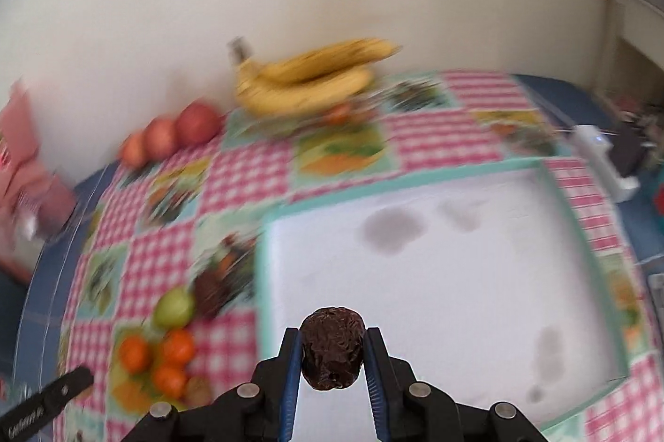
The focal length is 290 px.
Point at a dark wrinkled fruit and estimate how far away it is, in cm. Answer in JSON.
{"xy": [334, 330], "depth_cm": 11.6}
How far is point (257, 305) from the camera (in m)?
0.258
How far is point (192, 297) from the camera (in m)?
0.251
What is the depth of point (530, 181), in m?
0.245
